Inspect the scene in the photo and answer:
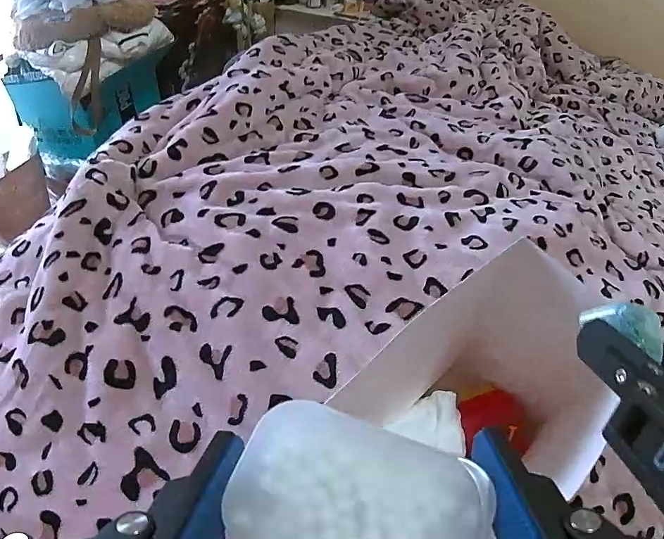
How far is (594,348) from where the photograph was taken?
14.7cm

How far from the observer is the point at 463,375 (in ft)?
1.153

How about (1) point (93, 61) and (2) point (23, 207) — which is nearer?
(1) point (93, 61)

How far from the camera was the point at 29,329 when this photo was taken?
38.8 cm

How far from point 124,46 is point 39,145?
402mm

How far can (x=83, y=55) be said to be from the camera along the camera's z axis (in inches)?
31.43

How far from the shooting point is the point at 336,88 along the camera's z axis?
0.810 metres

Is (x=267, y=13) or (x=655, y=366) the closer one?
(x=655, y=366)

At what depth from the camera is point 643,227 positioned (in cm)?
61.9

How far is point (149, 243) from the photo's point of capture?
0.477 metres

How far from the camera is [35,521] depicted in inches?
10.39

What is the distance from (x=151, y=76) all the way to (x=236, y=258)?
0.905 metres

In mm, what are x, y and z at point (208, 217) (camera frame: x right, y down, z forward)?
(-148, -64, 503)

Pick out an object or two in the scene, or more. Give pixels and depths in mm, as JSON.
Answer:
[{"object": "white open box", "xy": [520, 331], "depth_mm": 281}]

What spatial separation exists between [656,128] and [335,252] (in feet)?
3.419

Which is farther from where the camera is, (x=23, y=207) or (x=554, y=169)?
(x=23, y=207)

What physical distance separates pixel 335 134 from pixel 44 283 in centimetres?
47.4

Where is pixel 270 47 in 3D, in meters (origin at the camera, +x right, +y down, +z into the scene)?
(-0.128, -0.453, 0.793)
